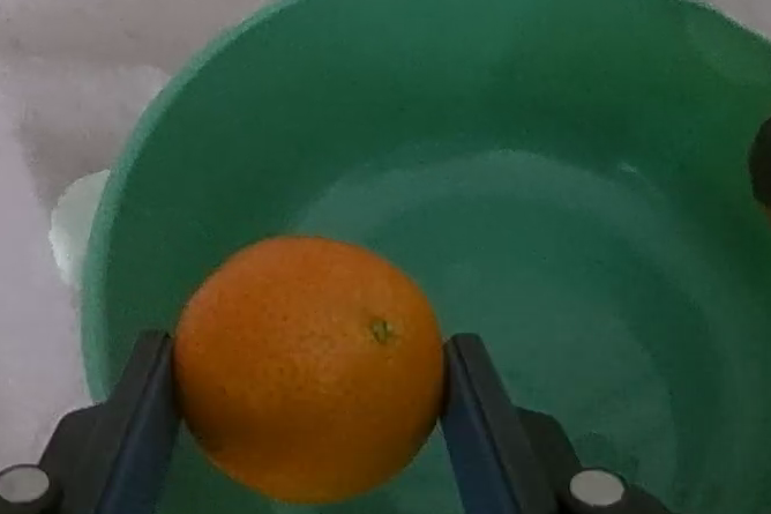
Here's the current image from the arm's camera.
Ignore everything else; how wide is the orange at <306, 343>?
about 0.041 metres
Estimate the distance from the camera to the orange at <306, 343>.
about 0.098 metres
